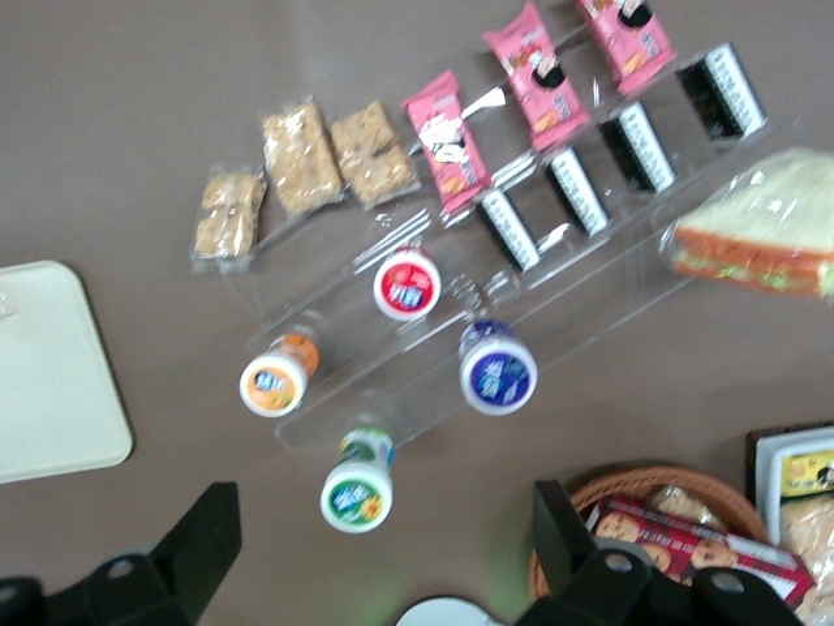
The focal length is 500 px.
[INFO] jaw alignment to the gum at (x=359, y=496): left 42 mm, down 120 mm
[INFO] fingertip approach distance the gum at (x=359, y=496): 225 mm
